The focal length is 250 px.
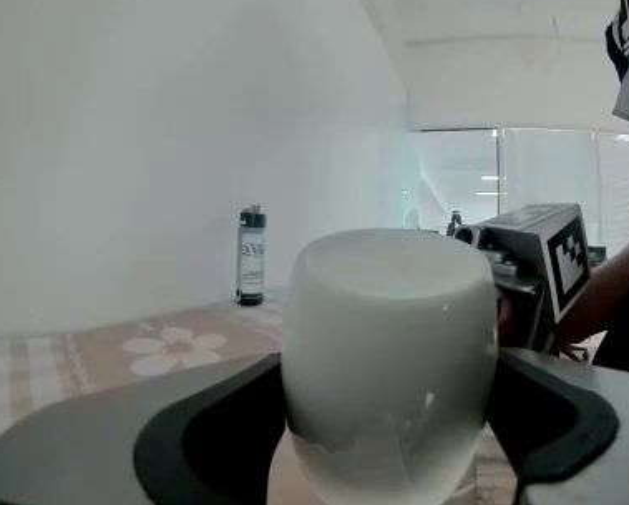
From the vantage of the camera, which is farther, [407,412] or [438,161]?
[438,161]

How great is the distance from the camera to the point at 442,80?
1807 mm

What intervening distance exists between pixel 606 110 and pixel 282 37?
2.81 m

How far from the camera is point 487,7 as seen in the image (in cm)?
118.9

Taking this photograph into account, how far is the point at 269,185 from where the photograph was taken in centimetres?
78.0

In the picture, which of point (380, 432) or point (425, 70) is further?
point (425, 70)

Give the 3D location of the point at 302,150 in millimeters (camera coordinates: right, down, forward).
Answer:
(-53, -368, 879)

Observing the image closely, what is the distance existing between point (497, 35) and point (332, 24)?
195.0 centimetres

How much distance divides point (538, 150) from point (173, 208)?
9.141 feet

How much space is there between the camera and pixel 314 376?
0.08 metres

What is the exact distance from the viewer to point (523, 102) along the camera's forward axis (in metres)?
1.49

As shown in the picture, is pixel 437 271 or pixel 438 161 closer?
pixel 437 271

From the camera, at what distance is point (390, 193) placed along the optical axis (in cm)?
159.7

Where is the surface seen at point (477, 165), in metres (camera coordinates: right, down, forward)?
(1.594, -0.876, 2.031)

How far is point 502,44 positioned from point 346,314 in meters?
2.89

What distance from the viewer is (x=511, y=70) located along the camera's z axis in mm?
1447

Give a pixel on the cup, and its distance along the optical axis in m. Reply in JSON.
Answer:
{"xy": [389, 367], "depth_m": 0.066}

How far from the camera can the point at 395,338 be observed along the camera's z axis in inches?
2.56
